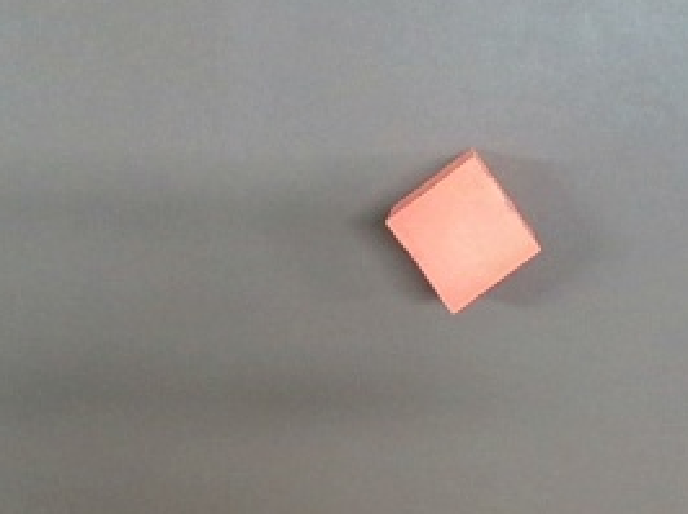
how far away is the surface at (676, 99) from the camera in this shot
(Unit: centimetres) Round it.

The depth is 57 cm.

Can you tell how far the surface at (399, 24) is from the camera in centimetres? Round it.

The surface at (399, 24) sits about 58 cm away.

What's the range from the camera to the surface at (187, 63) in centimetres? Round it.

The depth is 60 cm.

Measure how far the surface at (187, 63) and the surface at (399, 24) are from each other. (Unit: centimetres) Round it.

Straight line: 12 cm.

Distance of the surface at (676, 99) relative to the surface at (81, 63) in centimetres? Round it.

It comes to 34 cm.

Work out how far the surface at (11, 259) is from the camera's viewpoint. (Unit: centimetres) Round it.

It's about 64 cm away.

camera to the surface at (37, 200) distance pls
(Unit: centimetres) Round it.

Around 63 cm.

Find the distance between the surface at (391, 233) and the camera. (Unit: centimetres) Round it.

Roughly 60 cm from the viewpoint.

